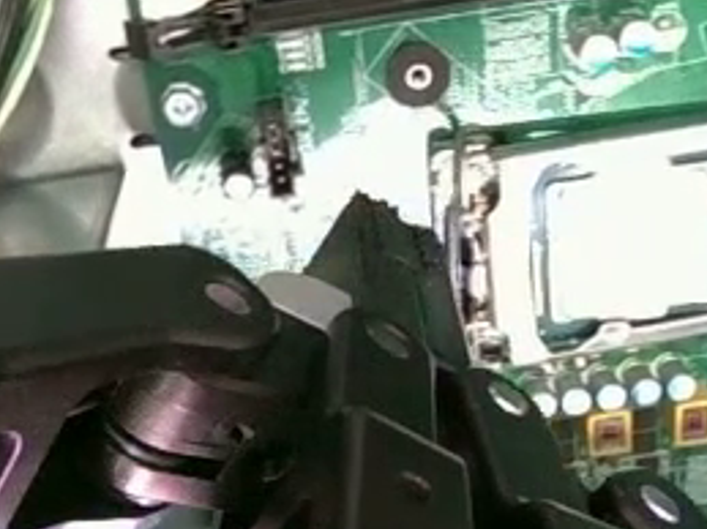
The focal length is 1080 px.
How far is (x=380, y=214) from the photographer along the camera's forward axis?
164 millimetres

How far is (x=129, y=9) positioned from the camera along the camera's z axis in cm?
19.1

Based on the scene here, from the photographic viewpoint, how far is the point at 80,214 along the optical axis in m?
0.199

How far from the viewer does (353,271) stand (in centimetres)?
14.6

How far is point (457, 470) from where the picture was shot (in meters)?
0.100

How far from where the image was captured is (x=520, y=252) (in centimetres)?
21.4

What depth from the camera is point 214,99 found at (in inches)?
7.93

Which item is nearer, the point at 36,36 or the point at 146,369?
the point at 146,369

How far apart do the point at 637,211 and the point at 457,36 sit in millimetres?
49

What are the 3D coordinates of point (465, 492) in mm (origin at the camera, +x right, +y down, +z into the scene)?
(10, 21, 97)

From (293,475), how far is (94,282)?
27 mm

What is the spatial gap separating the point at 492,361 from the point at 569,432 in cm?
2.7

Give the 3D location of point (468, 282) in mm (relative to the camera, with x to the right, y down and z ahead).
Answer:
(23, 4, 218)

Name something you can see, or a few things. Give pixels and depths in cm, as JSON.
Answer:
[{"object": "cpu", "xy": [629, 233], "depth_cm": 21.3}]

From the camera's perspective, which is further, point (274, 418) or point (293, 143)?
point (293, 143)

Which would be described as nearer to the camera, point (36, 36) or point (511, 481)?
point (511, 481)

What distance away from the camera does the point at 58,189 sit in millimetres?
210
